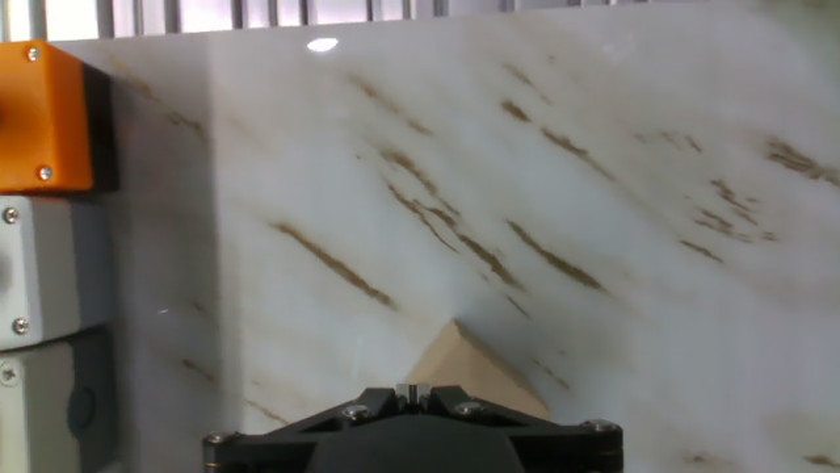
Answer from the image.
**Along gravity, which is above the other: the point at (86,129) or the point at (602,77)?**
the point at (86,129)

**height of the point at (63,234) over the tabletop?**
approximately 0.047 m

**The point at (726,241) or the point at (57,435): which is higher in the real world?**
the point at (57,435)

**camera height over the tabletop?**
approximately 0.355 m

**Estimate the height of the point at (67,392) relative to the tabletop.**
approximately 0.052 m

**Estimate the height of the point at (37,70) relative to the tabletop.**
approximately 0.065 m

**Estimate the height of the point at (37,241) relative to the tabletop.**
approximately 0.068 m

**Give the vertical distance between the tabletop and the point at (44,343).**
approximately 0.057 m

